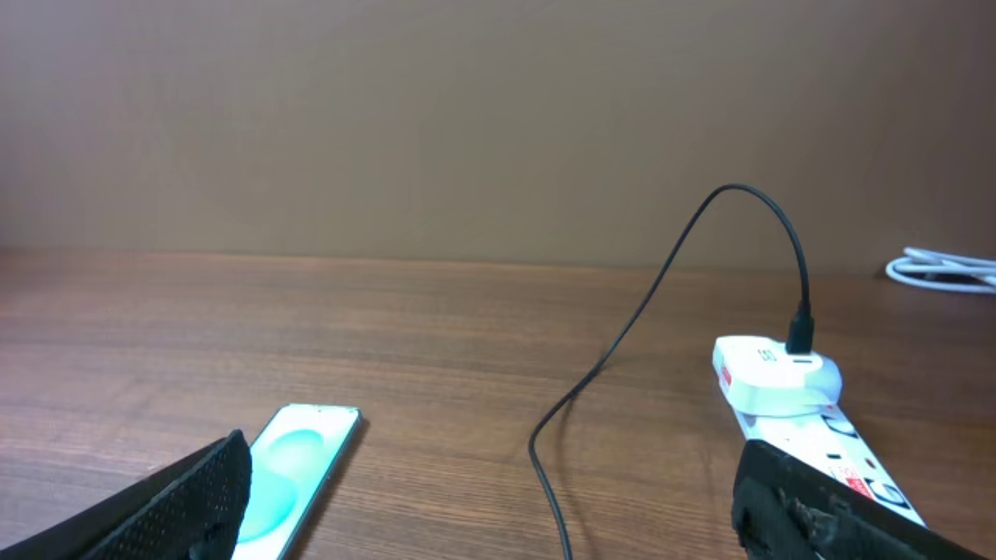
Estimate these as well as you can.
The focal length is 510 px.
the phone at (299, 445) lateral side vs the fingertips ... left
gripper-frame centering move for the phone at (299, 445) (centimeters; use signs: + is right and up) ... (-13.8, -18.4)
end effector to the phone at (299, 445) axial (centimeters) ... 20.2
